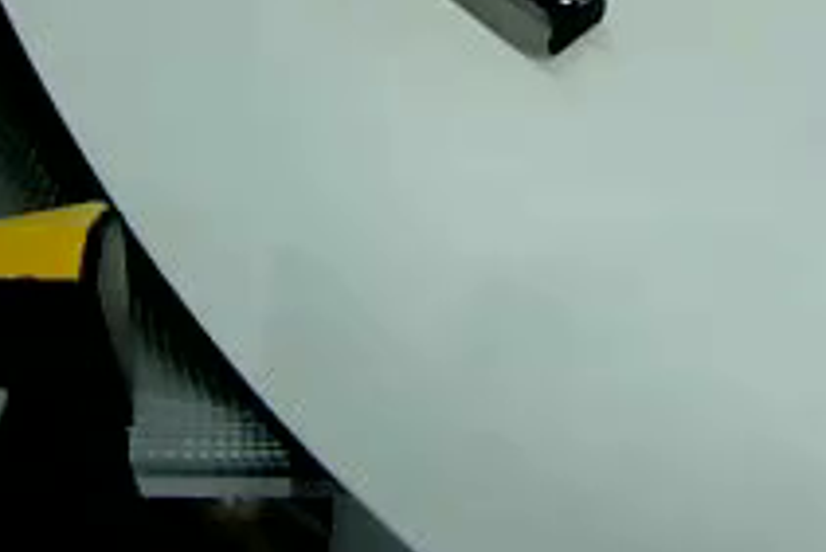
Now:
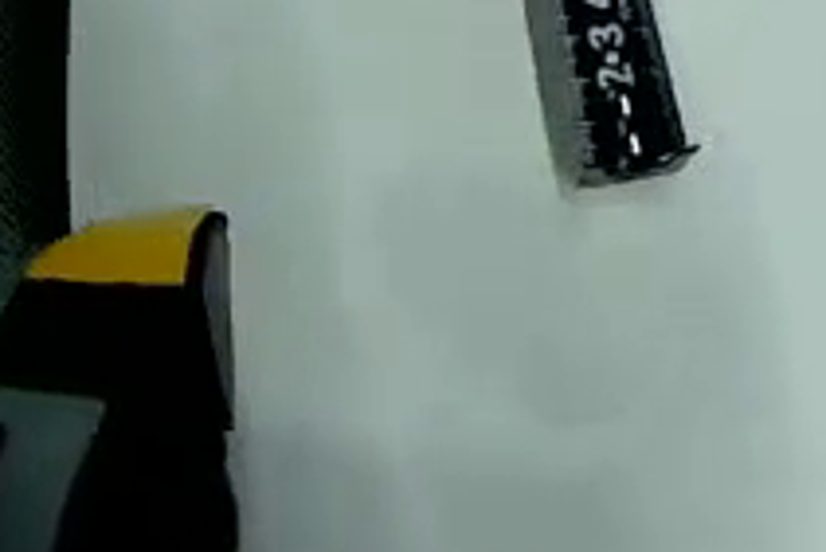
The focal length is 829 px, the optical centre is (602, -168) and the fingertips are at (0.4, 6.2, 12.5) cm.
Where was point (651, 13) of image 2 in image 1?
out of view
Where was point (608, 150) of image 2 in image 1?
[559, 17]
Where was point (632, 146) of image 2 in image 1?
[563, 2]
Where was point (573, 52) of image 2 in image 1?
out of view
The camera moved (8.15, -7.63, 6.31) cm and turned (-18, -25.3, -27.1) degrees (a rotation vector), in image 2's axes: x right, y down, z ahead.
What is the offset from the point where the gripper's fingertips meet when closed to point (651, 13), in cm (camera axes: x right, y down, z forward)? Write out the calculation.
Same point in image 1: out of view, so can't triangulate
Estimated depth ≈ 18.7 cm
Right of the camera = (x - centre x) × depth / focal length = (651 - 602) × 18.7 / 829 = 1.1 cm
Down from the camera = (y - centre y) × depth / focal length = (13 - (-168)) × 18.7 / 829 = 4.1 cm
From the fingertips = (right, down, depth) - fingertips = (1.1, 4.1, 18.7) - (0.4, 6.2, 12.5) = (0.7, -2.1, 6.2) cm
Is that point where the fingertips would close? no
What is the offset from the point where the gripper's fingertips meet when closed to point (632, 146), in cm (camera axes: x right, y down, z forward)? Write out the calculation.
Same point in image 1: (563, 2)
Lens distortion: small
Without the rotation = (563, 2) rotated by (18, 25.3, 27.1) degrees = (917, -201)
Parallax in y = -201 - 146 = -347 px
Pixels from centre = -201 - (-168) = -33 px
Depth = (focal length × move down - pixels from centre × move ahead) / parallax = (829 × (-7.63) - (-33) × 6.31) / (-347) = (-6325.27 - (-208.23)) / (-347) = -6117.04 / (-347) = 17.6 cm
Right of the camera ≈ 0.7 cm
Down from the camera ≈ 7.0 cm
From the fingertips = (right, down, depth) - fingertips = (0.7, 7.0, 17.6) - (0.4, 6.2, 12.5) = (0.3, 0.8, 5.1) cm
Is that point where the fingertips would close? no
